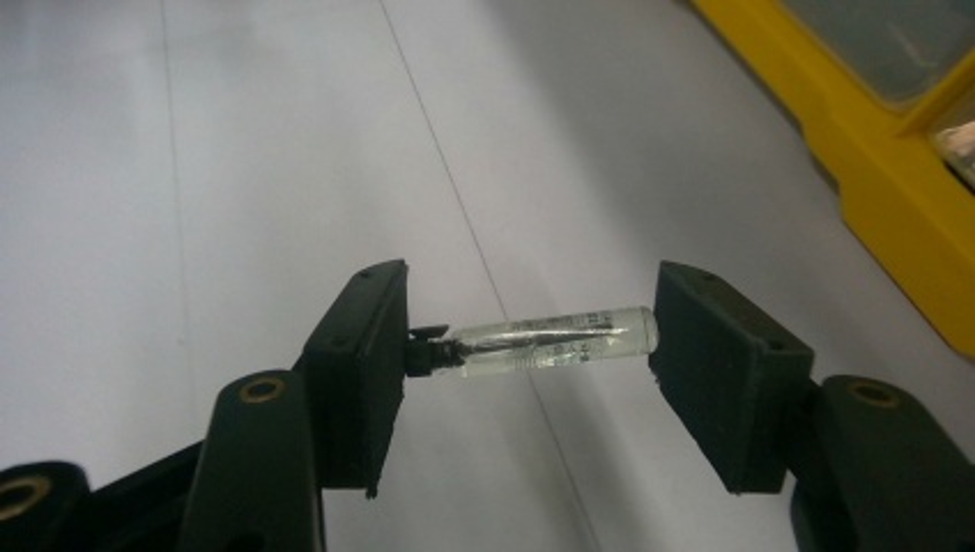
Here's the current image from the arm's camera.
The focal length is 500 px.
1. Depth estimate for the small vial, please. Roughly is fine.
About 3 inches.
